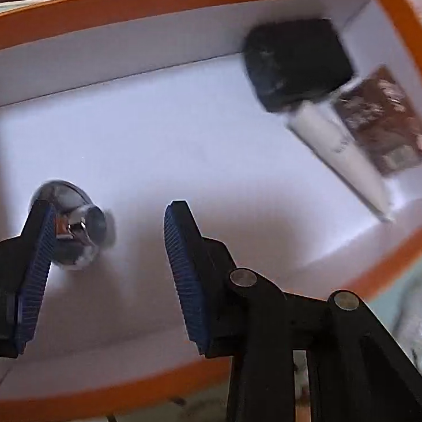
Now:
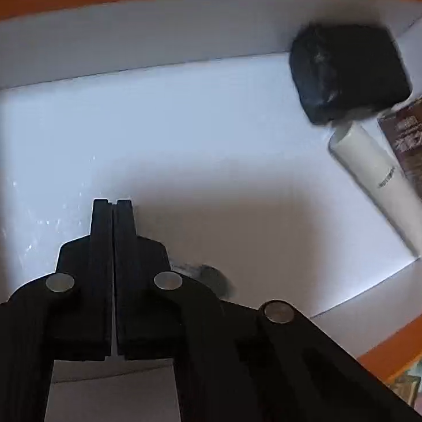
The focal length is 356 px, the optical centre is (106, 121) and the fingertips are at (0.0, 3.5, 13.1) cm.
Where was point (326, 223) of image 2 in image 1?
[292, 193]
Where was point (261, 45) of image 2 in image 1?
[217, 48]
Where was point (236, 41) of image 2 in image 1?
[195, 45]
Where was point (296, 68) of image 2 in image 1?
[249, 64]
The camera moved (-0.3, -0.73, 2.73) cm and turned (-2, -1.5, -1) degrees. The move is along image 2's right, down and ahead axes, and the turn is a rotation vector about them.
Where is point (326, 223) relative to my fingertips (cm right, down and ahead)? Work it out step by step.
Same point in image 1: (292, 193)
Lens distortion: too large to triangulate
Estimated depth ≈ 13.1 cm
Right of the camera ≈ 9.7 cm
Down from the camera ≈ 4.5 cm
Offset = (right, down, depth) - fingertips = (9.7, 4.5, 13.1) - (0.0, 3.5, 13.1) = (9.7, 1.0, 0.0) cm
Is that point where the fingertips would close? no
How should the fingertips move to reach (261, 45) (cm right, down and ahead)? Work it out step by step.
Same point in image 1: (217, 48)
Lens distortion: too large to triangulate
Estimated depth ≈ 14.4 cm
Right of the camera ≈ 6.8 cm
Down from the camera ≈ -3.3 cm
Offset = (right, down, depth) - fingertips = (6.8, -3.3, 14.4) - (0.0, 3.5, 13.1) = (6.8, -6.8, 1.3) cm
Is that point where the fingertips would close? no
